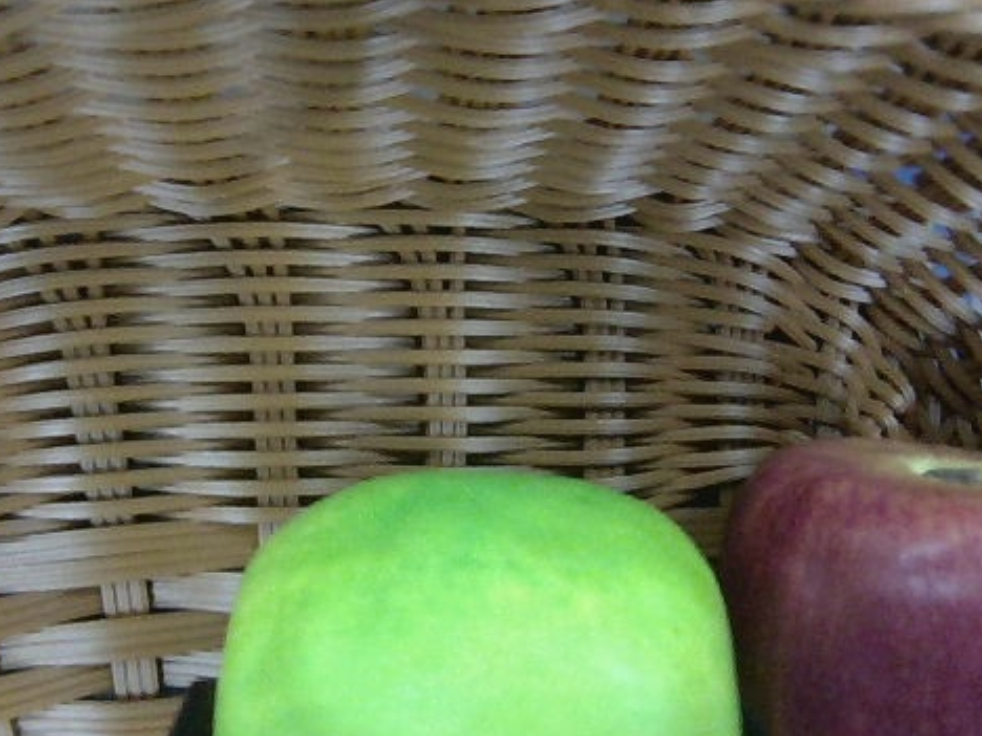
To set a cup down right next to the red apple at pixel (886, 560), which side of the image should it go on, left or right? right
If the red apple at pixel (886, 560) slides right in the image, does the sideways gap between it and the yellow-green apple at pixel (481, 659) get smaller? no
